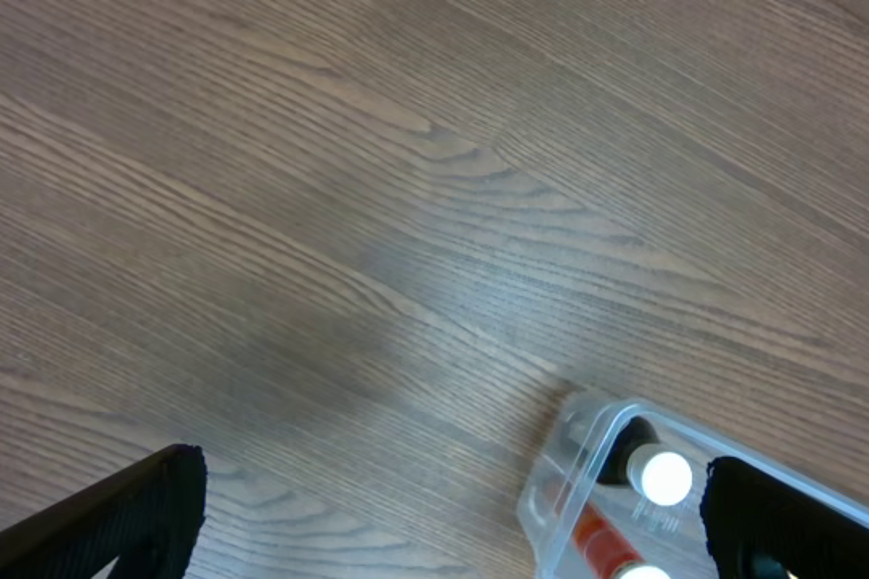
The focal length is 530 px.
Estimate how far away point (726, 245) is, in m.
0.416
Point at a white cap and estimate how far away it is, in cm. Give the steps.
Position in the image: (660, 473)
Edges: (631, 455), (687, 492)
Span in pixels = √((687 - 631)² + (492 - 455)²) = 67 px
Actual span ≈ 3.5 cm
Depth = focal length × actual span / span in pixels = 530 × 3.5 / 67 = 27.7 cm
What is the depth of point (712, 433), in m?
0.413
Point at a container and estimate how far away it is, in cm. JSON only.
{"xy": [660, 525], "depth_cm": 41.0}
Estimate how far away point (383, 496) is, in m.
0.379
